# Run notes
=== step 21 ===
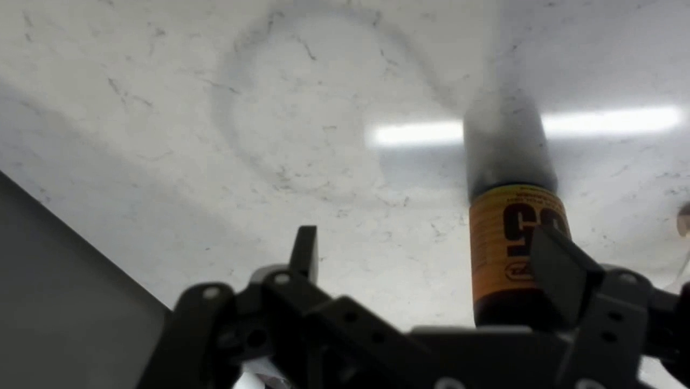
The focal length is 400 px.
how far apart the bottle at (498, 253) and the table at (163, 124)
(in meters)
around 0.19 m
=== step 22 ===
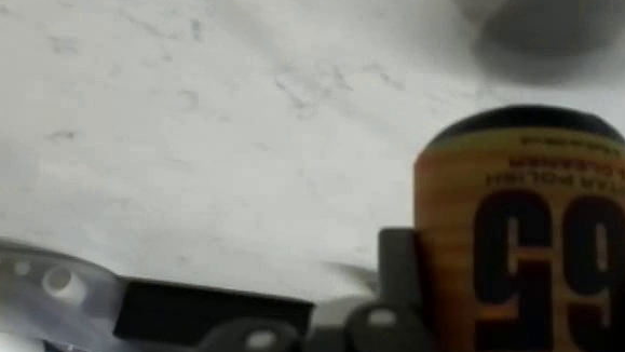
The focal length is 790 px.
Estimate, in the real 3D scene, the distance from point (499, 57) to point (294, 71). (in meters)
around 0.06 m
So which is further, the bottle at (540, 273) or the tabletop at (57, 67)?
the tabletop
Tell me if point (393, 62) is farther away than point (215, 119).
no
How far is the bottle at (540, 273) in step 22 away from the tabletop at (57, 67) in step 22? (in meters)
around 0.16 m
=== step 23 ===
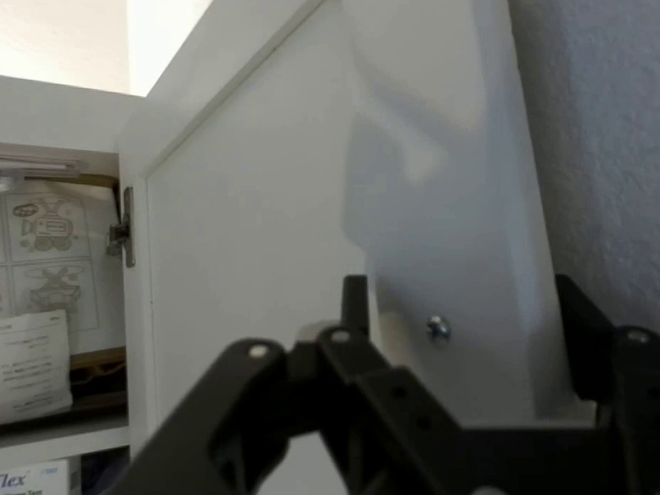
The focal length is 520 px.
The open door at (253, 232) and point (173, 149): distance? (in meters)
around 0.13 m
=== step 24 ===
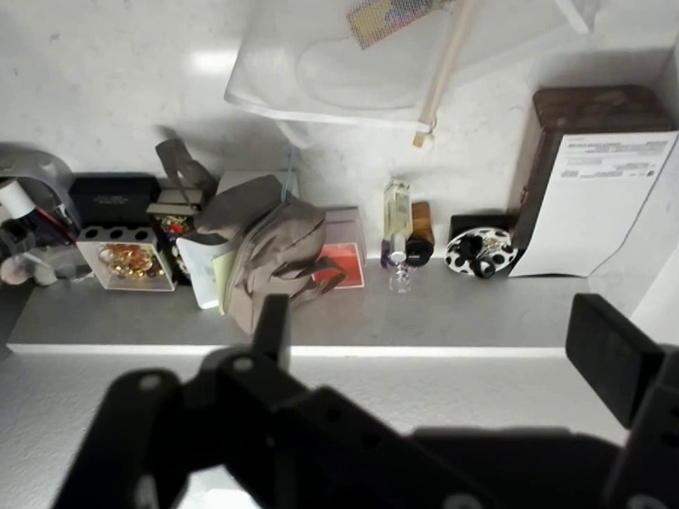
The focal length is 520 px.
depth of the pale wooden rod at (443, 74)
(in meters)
around 0.51 m
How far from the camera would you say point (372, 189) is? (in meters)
around 0.69 m
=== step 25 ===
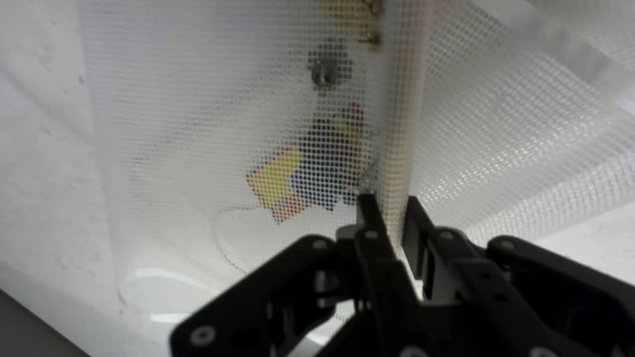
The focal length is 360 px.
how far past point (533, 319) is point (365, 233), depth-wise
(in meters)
around 0.05 m
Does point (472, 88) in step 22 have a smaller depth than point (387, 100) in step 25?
no
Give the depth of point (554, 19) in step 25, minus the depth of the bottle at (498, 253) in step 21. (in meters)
-0.05 m
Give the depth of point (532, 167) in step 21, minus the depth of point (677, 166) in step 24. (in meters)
-0.32 m
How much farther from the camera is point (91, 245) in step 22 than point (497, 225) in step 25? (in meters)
0.22 m
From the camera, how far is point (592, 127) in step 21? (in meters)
around 0.18 m
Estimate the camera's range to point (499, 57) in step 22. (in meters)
around 0.18 m
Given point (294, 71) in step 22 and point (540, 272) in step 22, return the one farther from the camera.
point (294, 71) in step 22
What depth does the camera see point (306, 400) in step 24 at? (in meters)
around 0.10 m
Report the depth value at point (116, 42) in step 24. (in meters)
around 0.54 m
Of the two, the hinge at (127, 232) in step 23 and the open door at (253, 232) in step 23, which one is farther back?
the hinge
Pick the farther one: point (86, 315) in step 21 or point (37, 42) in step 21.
point (86, 315) in step 21
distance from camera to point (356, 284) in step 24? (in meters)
around 0.74 m
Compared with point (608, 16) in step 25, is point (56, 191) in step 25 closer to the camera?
no
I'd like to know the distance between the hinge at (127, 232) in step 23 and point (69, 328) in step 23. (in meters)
around 0.12 m
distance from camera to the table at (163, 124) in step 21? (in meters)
around 0.22 m
